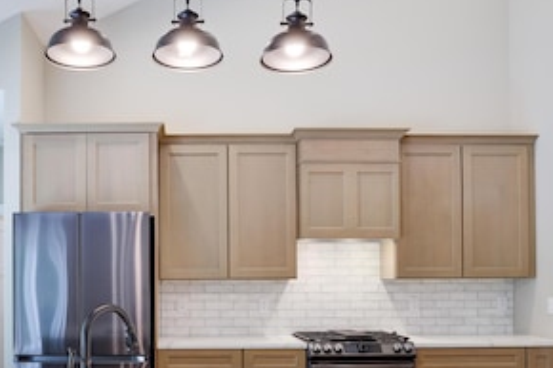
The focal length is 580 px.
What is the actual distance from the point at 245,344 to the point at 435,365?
1.33 metres

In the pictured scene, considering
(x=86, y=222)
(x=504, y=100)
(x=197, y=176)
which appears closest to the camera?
(x=86, y=222)

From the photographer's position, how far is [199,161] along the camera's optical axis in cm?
426

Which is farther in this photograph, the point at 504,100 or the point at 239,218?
the point at 504,100

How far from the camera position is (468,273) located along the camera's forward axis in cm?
454

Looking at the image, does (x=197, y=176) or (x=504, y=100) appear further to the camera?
(x=504, y=100)

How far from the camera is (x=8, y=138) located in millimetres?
3833

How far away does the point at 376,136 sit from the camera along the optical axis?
445 centimetres

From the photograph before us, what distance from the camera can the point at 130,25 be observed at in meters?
4.67

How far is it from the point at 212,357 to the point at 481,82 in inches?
121

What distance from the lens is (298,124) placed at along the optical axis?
15.8ft

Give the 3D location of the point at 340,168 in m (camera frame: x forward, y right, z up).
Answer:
(4.38, 0.44, 0.09)

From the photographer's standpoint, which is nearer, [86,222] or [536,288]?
[86,222]

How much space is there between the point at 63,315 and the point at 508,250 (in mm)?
3252

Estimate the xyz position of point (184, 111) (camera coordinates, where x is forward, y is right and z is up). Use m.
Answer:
(4.66, -0.74, 0.56)

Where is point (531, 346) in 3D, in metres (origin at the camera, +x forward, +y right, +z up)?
(4.19, 1.73, -1.13)

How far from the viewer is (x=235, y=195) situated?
4260mm

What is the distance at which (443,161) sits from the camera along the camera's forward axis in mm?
4625

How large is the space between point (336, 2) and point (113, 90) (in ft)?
6.20

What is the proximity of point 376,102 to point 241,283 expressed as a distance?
1.80 m

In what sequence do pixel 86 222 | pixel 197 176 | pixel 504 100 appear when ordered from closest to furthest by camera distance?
pixel 86 222
pixel 197 176
pixel 504 100

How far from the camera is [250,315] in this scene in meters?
4.47

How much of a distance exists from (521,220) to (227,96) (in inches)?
94.3
